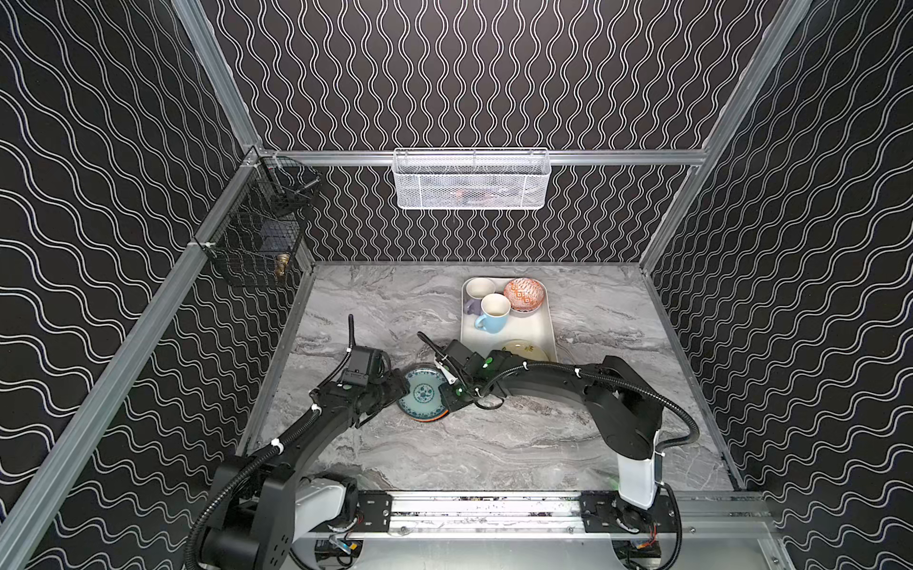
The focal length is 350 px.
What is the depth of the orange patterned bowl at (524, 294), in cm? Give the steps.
Edge pixels: (505, 294), (544, 294)
Actual span ≈ 11.4 cm
Span in the image = 544 - 505 = 39 px
Distance from the camera = focal length * actual span / span in the image = 350 * 11.4 / 39 = 102.3 cm
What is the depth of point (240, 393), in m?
0.89
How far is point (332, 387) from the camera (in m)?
0.64
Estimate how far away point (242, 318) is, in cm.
89.9
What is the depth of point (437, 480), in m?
0.81
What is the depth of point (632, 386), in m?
0.45
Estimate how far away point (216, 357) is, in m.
0.80
